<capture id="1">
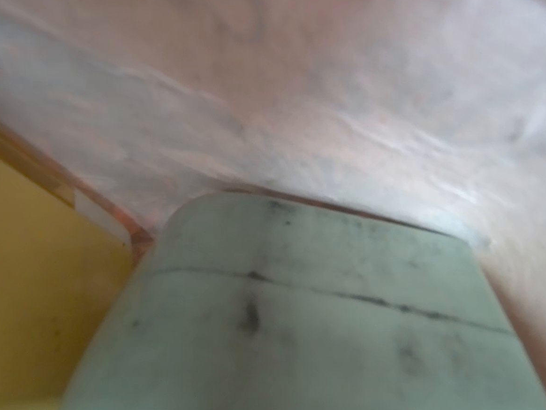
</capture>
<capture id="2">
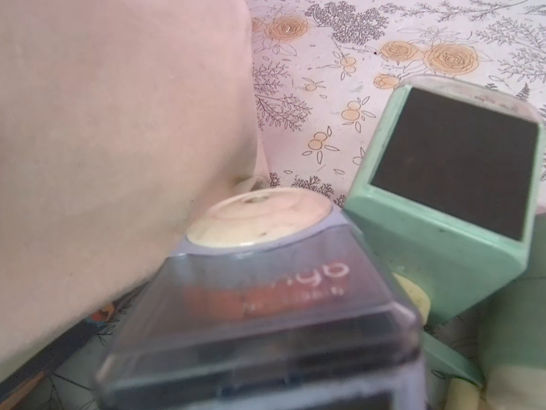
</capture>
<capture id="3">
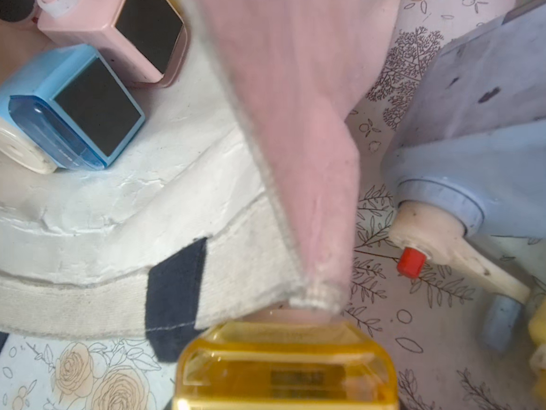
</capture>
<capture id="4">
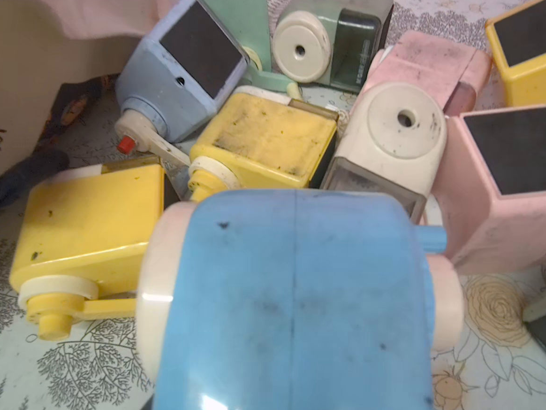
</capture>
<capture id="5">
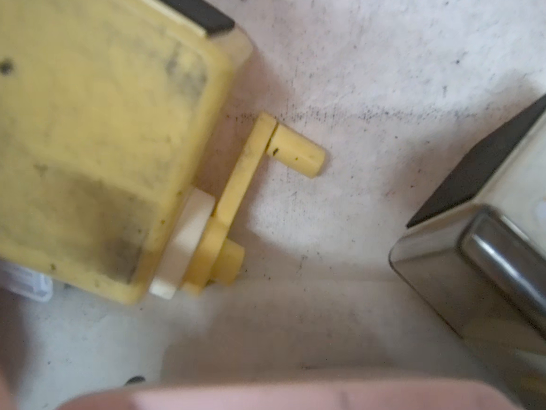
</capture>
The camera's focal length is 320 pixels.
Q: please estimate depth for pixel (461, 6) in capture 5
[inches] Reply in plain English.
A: Measured from the camera, pixel (461, 6) in capture 5 is 3.6 inches away.
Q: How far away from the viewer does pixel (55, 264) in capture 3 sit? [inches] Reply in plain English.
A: The depth of pixel (55, 264) in capture 3 is 7.8 inches.
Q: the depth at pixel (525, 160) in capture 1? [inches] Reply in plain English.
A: In camera coordinates, pixel (525, 160) in capture 1 has a depth of 2.4 inches.
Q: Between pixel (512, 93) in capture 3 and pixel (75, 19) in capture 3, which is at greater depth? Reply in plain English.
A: Of pixel (512, 93) in capture 3 and pixel (75, 19) in capture 3, the camera is farther from pixel (75, 19) in capture 3.
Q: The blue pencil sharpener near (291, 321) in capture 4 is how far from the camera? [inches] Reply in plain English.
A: Relative to the camera, the blue pencil sharpener near (291, 321) in capture 4 sits at a depth of 2.4 inches.
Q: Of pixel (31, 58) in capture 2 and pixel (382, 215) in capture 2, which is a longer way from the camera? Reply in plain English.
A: Measured from the camera, the farther of pixel (31, 58) in capture 2 and pixel (382, 215) in capture 2 is pixel (382, 215) in capture 2.
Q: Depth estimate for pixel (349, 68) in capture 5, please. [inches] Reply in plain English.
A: Pixel (349, 68) in capture 5 is at a depth of 3.9 inches.
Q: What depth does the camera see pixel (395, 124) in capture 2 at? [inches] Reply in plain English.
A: Pixel (395, 124) in capture 2 has a depth from the camera of 4.5 inches.
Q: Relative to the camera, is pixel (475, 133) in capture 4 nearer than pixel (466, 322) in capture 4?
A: yep
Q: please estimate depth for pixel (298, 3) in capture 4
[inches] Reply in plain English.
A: Looking through the camera, pixel (298, 3) in capture 4 is about 9.9 inches away.
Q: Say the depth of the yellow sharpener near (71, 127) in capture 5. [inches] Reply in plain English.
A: The range from the camera to the yellow sharpener near (71, 127) in capture 5 is 2.7 inches.
